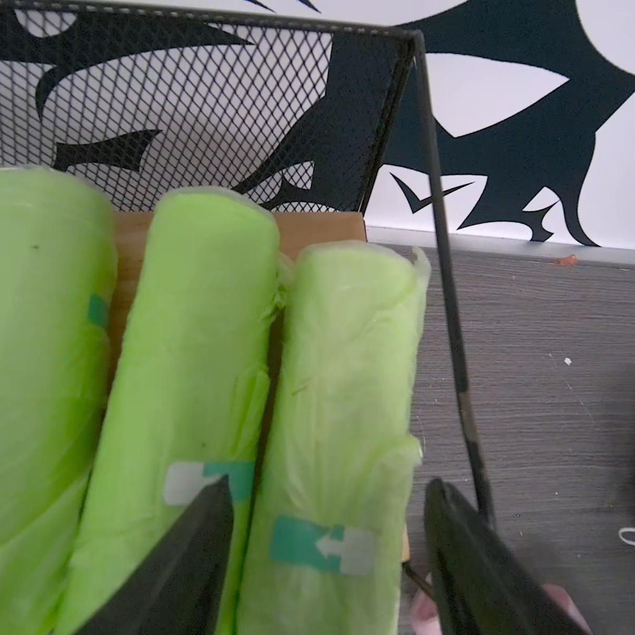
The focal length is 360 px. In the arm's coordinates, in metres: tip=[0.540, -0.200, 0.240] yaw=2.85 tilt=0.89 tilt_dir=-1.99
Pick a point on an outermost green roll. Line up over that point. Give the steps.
Outermost green roll: at (348, 384)
Spot straight below the gripper: (321, 506)
Error right in the image ≈ 0.008 m
Error up in the image ≈ 0.030 m
Image right, in the arm's axes = (cos(yaw), sin(yaw)) = (cos(2.85), sin(2.85)) = (-0.958, 0.287)
Image up, in the arm's axes = (-sin(yaw), cos(yaw)) = (-0.287, -0.958)
Move = error right × image right + error up × image up = 0.008 × (-0.958, 0.287) + 0.030 × (-0.287, -0.958) = (-0.016, -0.026) m
New position = tip + move = (0.540, -0.200) + (-0.016, -0.026) = (0.524, -0.226) m
Distance to move = √((-0.016)² + (-0.026)²) = 0.031 m
Lined up before the move (within 0.02 m)? 0.031 ≥ 0.02, so no
